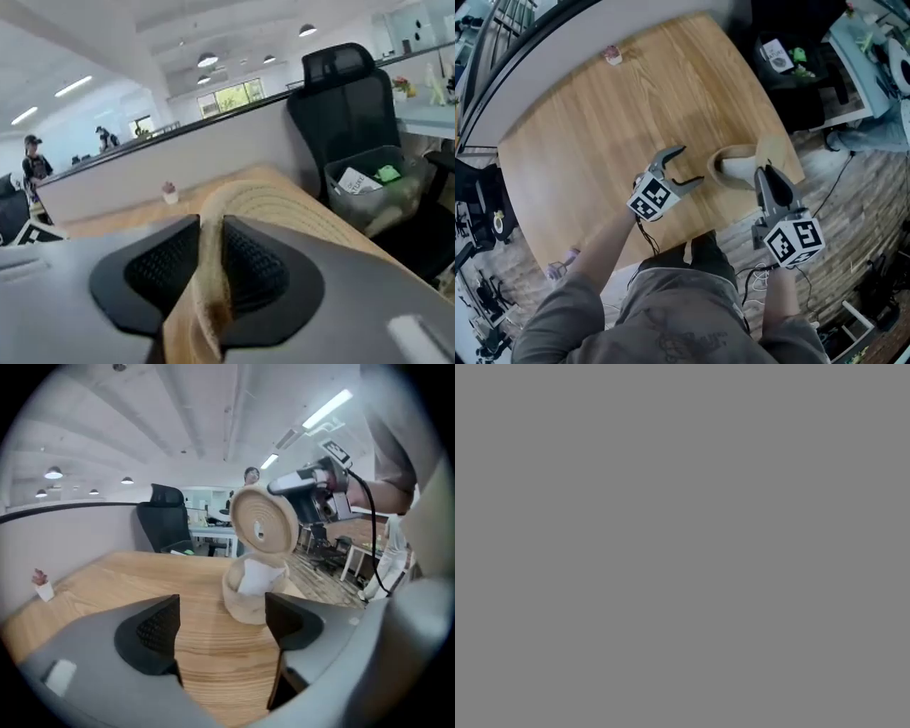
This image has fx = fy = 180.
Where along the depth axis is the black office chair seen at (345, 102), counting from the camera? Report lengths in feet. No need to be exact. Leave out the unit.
2

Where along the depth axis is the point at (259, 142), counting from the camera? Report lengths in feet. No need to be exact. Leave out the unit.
3

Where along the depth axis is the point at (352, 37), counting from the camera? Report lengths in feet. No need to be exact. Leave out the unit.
12

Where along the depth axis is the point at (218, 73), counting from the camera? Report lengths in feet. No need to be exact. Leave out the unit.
19

